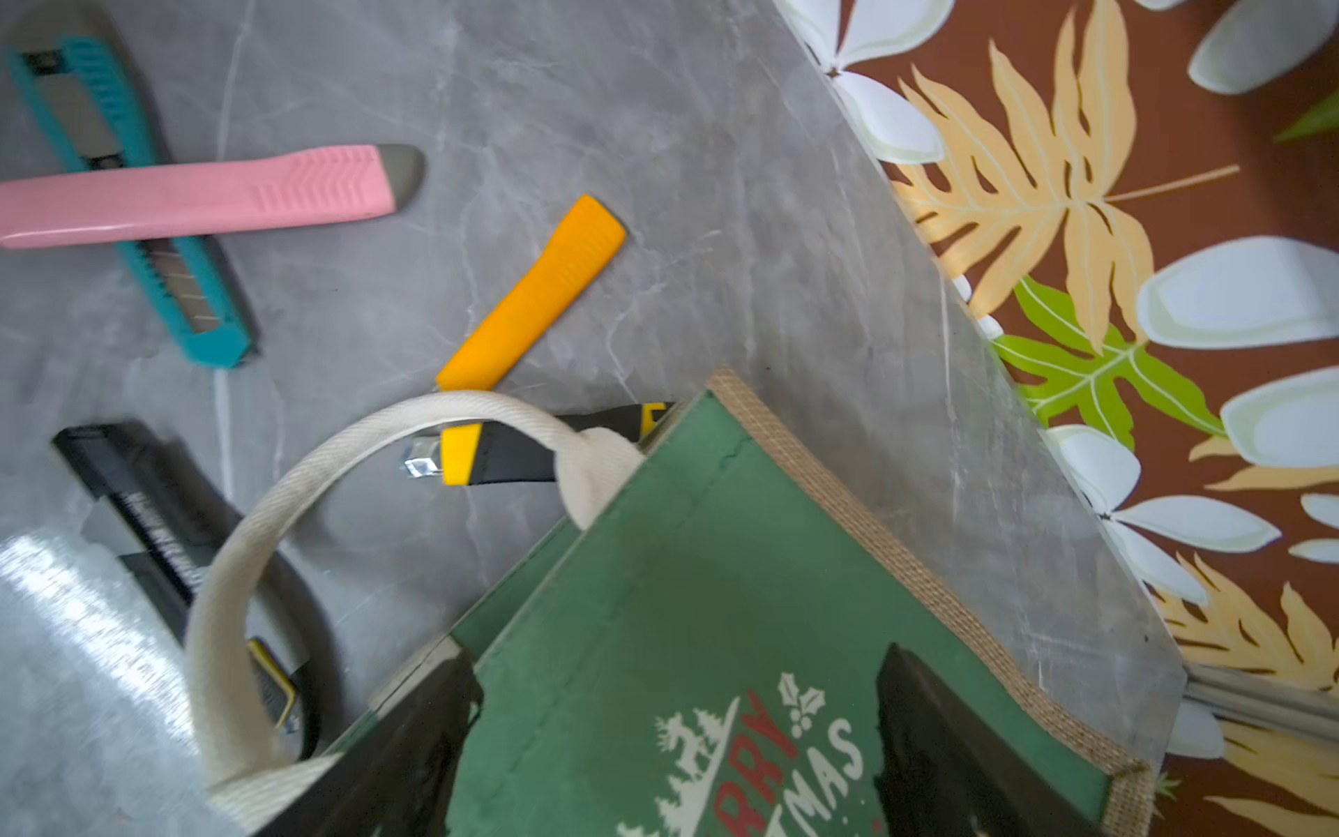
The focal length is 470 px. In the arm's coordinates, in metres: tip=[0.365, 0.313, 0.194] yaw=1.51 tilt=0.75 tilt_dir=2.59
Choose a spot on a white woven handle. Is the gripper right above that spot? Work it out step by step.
White woven handle: at (253, 780)
Spot straight below the gripper: (582, 612)
Offset right in the image ≈ -0.088 m
Offset up in the image ≈ -0.035 m
Image right, in the arm's axes = (cos(yaw), sin(yaw)) = (cos(1.51), sin(1.51)) = (0.061, 0.998)
Image up, in the arm's axes = (-sin(yaw), cos(yaw)) = (-0.998, 0.061)
Move = offset right × image right + offset up × image up = -0.088 × (0.061, 0.998) + (-0.035) × (-0.998, 0.061) = (0.030, -0.090) m
Target = tip + move = (0.365, 0.313) + (0.030, -0.090) = (0.395, 0.223) m
Length of the move = √(0.030² + (-0.090)²) = 0.095 m
Lined up (within 0.02 m)? 0.095 ≥ 0.02, so no
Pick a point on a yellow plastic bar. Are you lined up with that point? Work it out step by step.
Yellow plastic bar: at (583, 245)
Spot straight below the gripper: (582, 612)
Offset right in the image ≈ 0.012 m
Offset up in the image ≈ 0.175 m
Image right, in the arm's axes = (cos(yaw), sin(yaw)) = (cos(1.51), sin(1.51)) = (0.061, 0.998)
Image up, in the arm's axes = (-sin(yaw), cos(yaw)) = (-0.998, 0.061)
Move = offset right × image right + offset up × image up = 0.012 × (0.061, 0.998) + 0.175 × (-0.998, 0.061) = (-0.174, 0.023) m
Target = tip + move = (0.365, 0.313) + (-0.174, 0.023) = (0.191, 0.336) m
Length of the move = √((-0.174)² + 0.023²) = 0.176 m
Lined up (within 0.02 m)? 0.176 ≥ 0.02, so no
